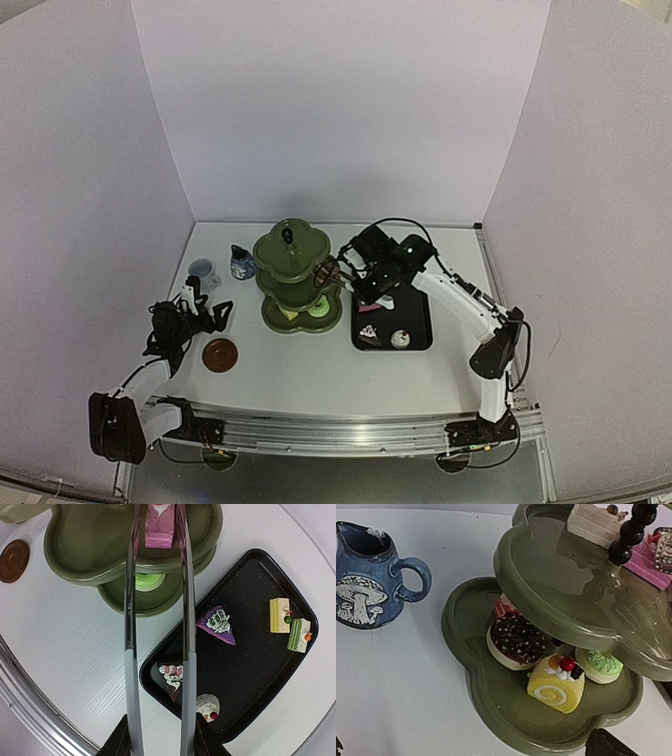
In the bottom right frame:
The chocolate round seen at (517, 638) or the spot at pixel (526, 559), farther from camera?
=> the chocolate round seen at (517, 638)
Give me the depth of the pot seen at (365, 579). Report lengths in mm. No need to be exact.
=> 256 mm
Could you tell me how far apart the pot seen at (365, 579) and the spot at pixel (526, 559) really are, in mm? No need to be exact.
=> 154 mm
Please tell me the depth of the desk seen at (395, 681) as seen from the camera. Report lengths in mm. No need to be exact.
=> 271 mm
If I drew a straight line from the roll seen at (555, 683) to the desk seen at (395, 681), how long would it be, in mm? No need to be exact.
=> 158 mm
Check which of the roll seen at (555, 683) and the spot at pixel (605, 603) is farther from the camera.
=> the roll seen at (555, 683)
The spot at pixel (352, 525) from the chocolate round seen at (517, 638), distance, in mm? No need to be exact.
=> 216 mm
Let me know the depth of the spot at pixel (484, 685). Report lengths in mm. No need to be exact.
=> 289 mm
